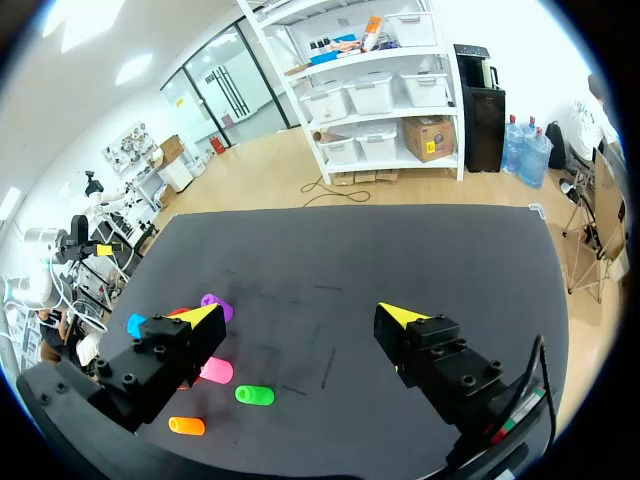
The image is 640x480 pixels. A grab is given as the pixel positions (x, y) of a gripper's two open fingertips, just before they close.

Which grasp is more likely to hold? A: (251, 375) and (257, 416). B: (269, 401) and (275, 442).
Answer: A

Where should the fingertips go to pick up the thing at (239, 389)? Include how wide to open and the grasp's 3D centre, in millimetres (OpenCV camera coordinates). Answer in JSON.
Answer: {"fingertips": [[257, 379], [257, 411]], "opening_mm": 47, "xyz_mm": [-64, 210, 209]}

